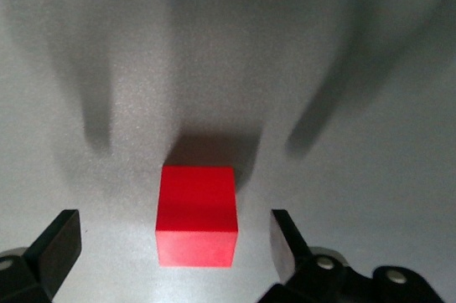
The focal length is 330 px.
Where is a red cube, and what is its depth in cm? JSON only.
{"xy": [196, 221], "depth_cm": 14.1}
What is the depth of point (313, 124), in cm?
14.6
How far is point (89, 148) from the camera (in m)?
0.162
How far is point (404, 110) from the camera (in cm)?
13.9
